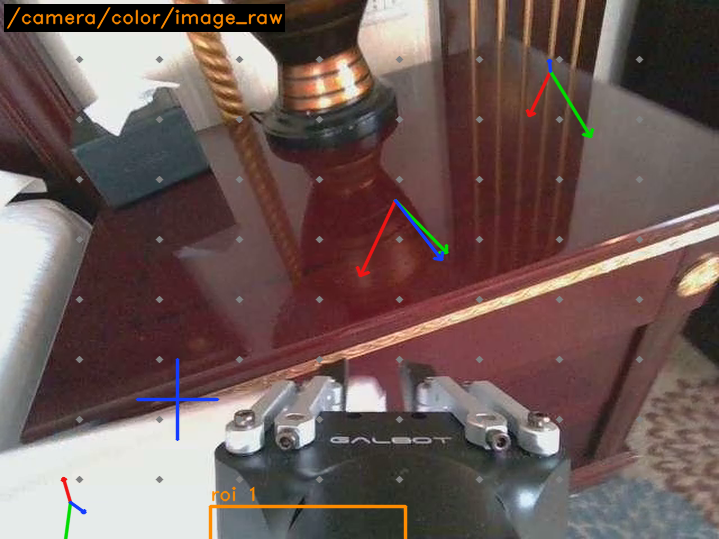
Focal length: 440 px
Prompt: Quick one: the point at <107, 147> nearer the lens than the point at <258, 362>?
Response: no

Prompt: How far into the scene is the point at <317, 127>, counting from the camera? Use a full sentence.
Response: The point at <317, 127> is at a depth of 49.6 cm.

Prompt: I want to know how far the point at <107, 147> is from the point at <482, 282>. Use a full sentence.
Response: Between the point at <107, 147> and the point at <482, 282>, the distance is 43.6 cm.

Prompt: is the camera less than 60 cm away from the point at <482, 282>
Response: yes

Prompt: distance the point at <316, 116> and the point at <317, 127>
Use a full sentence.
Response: A string stretched from the point at <316, 116> to the point at <317, 127> would measure 1.5 cm.

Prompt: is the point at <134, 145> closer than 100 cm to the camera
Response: yes

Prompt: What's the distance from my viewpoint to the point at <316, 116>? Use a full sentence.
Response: In camera coordinates, the point at <316, 116> has a depth of 50.0 cm.

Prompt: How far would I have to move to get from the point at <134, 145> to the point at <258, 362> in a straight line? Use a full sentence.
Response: The distance of the point at <134, 145> from the point at <258, 362> is about 32.8 cm.

